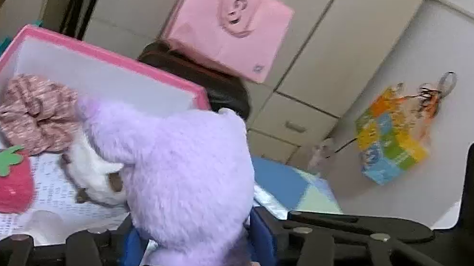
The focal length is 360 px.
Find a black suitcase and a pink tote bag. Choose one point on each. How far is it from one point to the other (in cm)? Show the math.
Black suitcase: at (225, 91), depth ≈ 102.0 cm
Pink tote bag: at (225, 25), depth ≈ 97.7 cm
Difference in the image plane ≈ 18.7 cm
Depth difference = 102.0 - 97.7 = 4.3 cm
Straight-line distance = sqrt(difference in the image plane^2 + depth difference^2) = sqrt(18.7^2 + 4.3^2) = 19.2 cm
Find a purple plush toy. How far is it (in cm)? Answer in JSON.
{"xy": [188, 171], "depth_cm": 13.4}
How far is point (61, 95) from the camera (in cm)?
33.4
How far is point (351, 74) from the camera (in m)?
1.258
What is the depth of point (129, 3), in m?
1.025
